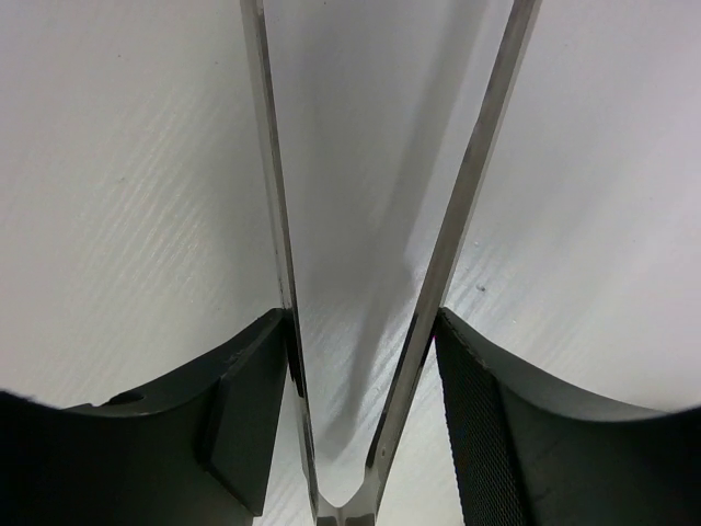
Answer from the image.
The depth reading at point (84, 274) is 15.1 centimetres.
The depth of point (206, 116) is 14.3 centimetres.
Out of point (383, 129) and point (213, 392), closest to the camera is point (213, 392).
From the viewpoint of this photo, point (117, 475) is 5.4 centimetres away.
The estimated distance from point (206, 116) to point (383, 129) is 6.0 centimetres.
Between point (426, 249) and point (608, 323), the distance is 8.7 centimetres.
